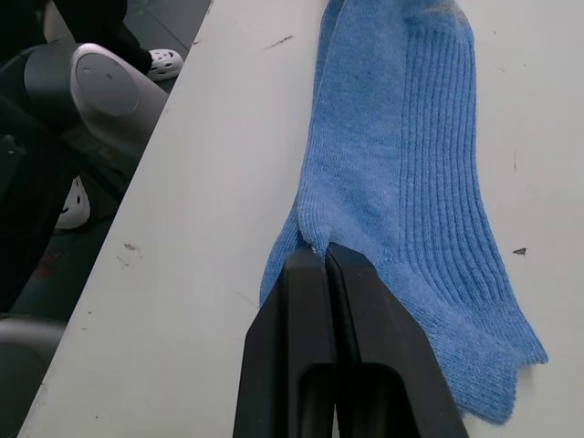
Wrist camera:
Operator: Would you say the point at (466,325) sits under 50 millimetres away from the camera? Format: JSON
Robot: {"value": false}
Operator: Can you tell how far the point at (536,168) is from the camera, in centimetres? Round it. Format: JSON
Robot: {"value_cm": 16}
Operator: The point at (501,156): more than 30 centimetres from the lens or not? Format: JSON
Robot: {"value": false}
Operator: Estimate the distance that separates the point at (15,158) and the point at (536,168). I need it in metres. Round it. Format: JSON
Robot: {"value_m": 0.31}
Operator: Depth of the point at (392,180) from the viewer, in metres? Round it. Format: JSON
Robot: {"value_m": 0.13}
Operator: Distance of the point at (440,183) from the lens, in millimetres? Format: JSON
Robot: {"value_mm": 133}
